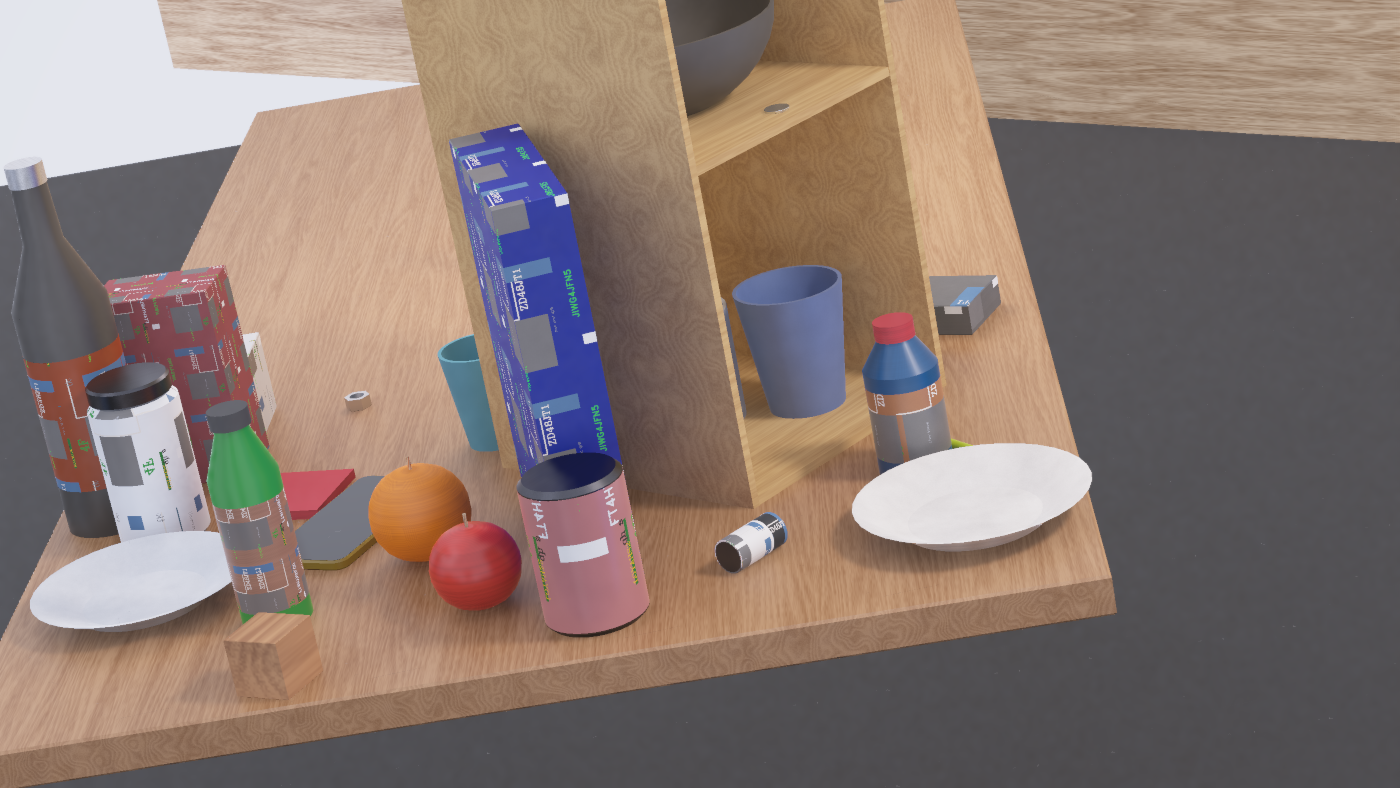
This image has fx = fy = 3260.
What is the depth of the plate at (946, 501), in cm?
229.2
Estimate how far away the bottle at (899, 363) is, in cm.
239.5
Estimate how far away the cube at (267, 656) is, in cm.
219.8
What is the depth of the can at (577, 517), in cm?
224.5
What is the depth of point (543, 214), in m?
2.213
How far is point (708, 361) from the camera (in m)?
2.367
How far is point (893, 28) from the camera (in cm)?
359.1
